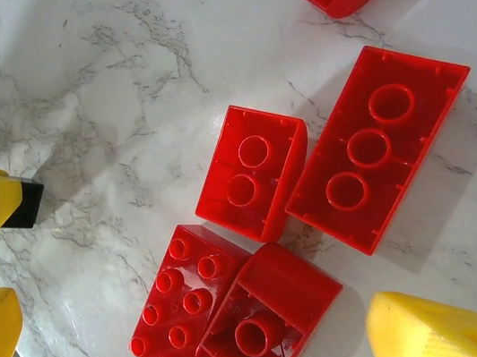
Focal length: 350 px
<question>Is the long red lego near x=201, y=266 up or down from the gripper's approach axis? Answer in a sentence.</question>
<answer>For pointing at the long red lego near x=201, y=266, the required vertical shift in the gripper's frame is down.</answer>
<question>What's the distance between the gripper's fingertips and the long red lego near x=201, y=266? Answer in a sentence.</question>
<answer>From the fingertips, the distance to the long red lego near x=201, y=266 comes to 49 millimetres.</answer>
